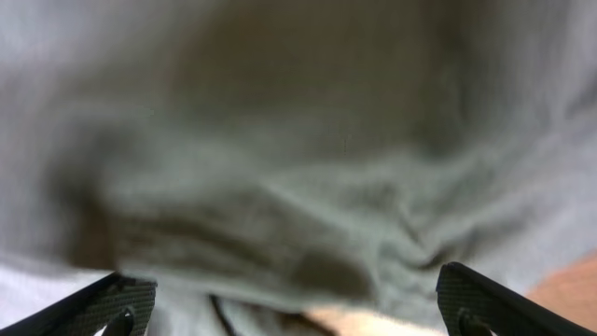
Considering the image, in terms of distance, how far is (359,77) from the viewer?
8.1cm

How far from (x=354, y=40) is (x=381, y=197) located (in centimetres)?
5.1

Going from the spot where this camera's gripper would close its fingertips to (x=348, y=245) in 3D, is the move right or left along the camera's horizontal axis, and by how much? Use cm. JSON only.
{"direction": "right", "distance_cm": 2.0}

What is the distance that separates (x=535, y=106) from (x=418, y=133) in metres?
0.033

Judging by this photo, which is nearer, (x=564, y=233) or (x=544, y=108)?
(x=544, y=108)

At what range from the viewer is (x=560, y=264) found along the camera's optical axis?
0.116 metres

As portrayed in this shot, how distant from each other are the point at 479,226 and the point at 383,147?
0.052 m

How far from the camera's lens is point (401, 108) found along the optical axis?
86 mm

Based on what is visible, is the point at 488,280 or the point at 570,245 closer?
the point at 488,280

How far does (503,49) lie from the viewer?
7.8 centimetres

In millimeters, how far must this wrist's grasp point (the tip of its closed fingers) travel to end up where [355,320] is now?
65

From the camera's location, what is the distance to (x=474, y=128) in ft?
0.294

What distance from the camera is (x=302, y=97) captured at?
84 mm

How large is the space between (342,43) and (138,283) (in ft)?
0.285

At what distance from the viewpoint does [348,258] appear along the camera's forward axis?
4.60 inches

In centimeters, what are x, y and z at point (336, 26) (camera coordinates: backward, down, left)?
(-7.5, -3.5, -1.0)

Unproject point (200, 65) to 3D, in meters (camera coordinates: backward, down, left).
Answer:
(-0.079, -0.026, 0.025)

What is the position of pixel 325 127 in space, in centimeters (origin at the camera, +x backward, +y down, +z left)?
(-8.8, -1.1, -0.8)

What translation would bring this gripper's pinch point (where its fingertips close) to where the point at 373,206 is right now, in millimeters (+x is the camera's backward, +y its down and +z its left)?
(-9, -21, -27)

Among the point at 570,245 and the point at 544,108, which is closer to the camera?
the point at 544,108

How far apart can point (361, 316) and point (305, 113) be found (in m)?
0.104

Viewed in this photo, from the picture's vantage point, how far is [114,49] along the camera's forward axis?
7.7 cm

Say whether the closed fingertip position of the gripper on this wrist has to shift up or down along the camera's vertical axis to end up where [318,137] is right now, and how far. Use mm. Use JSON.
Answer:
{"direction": "up", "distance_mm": 43}

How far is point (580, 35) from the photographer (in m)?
0.076
